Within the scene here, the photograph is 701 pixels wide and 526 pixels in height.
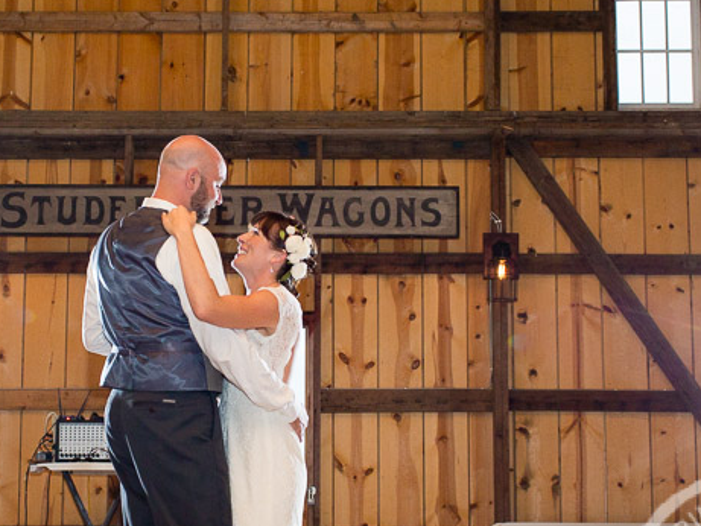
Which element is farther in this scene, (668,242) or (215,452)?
(668,242)

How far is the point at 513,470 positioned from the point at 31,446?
2865 millimetres

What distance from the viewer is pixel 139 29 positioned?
7.08 m

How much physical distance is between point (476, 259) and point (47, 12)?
3.05 m

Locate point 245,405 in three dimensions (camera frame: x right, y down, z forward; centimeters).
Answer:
(-29, 39, 313)

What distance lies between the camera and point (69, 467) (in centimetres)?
574

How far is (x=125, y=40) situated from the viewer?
7.09 meters

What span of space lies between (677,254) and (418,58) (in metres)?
1.99

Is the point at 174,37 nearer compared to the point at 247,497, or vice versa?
the point at 247,497

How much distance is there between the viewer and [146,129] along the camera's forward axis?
6.78 meters

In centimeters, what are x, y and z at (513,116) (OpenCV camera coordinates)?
(96, -86, 696)

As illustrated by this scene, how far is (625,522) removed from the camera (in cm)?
682

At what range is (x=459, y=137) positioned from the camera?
23.3 feet

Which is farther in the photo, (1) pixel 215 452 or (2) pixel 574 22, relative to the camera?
(2) pixel 574 22

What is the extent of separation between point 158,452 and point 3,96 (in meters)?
4.59

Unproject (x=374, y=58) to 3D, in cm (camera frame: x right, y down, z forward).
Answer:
(14, -127, 723)

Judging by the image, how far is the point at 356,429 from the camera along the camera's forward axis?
22.2 ft

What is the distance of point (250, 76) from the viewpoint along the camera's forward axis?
7.11 metres

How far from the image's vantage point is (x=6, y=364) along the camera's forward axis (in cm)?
665

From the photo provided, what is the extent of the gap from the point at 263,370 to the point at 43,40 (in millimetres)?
4645

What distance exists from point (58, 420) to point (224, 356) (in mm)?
3449
